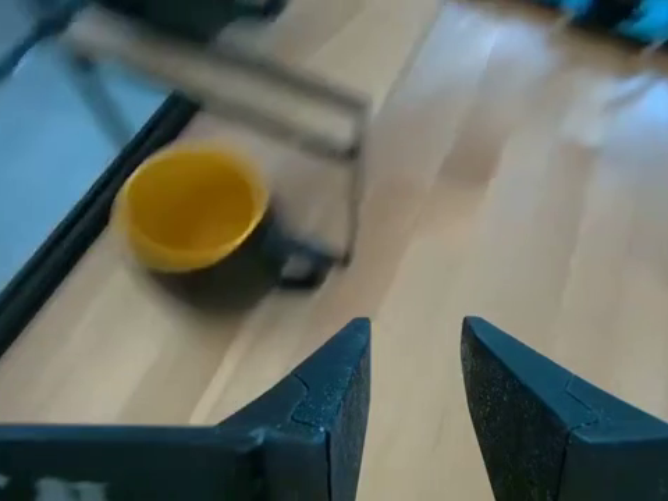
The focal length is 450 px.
1. How distant is the spot at pixel (398, 472) from the spot at pixel (535, 145)?
A. 1.4 inches B. 3.0 inches C. 6.3 inches D. 13.1 inches
D
2. Does the spot at pixel (430, 358) sit beyond the 10 inches mark from the camera?
A. Yes B. No
A
3. For this image, is the spot at pixel (398, 472) less than 6 inches away from the camera?
A. No B. Yes
A
4. delta depth the spot at pixel (535, 145) vs the spot at pixel (426, 480)?
A. 5.4 inches B. 2.6 inches
A
